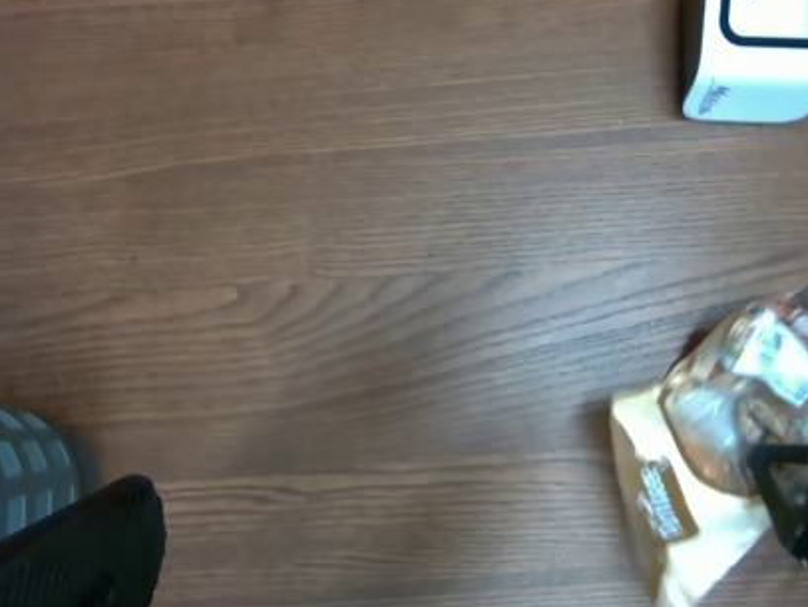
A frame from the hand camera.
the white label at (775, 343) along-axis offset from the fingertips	9.2 inches
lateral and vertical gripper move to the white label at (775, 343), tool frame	6.1 inches to the right; 4.4 inches down
